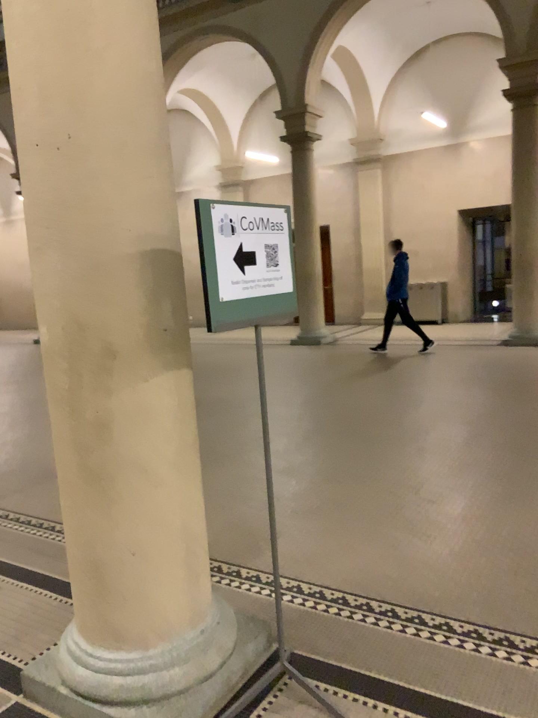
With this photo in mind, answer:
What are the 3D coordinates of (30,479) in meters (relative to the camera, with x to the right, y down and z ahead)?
(-1.92, 1.04, 4.86)

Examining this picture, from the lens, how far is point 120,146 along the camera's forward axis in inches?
77.0

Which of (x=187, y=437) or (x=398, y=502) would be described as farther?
(x=398, y=502)

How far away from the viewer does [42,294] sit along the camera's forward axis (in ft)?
6.64

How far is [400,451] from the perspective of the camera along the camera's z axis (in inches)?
191

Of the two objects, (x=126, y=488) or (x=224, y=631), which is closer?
(x=126, y=488)

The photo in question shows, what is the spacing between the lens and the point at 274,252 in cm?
207

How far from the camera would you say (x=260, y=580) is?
306 cm

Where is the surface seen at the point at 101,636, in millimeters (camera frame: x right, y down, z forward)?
(-604, 1032, 2170)

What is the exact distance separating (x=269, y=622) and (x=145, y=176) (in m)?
1.97

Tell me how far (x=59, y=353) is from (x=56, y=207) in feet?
1.60

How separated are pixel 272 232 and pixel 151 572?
1265 mm

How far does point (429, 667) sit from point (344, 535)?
119 centimetres

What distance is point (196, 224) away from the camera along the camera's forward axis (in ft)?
5.85

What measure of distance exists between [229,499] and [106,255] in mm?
2638

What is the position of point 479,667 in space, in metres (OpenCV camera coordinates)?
(0.82, 1.23, 2.33)

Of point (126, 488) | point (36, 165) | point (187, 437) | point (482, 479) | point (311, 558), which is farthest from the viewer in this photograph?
point (482, 479)

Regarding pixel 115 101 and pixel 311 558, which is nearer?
pixel 115 101

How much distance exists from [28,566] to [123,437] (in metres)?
1.91

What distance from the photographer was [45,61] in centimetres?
189

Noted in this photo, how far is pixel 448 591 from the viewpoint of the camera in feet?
9.45

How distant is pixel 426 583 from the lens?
296 centimetres

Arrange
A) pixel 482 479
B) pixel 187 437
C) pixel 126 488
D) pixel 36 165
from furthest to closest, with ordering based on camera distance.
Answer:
pixel 482 479
pixel 187 437
pixel 126 488
pixel 36 165
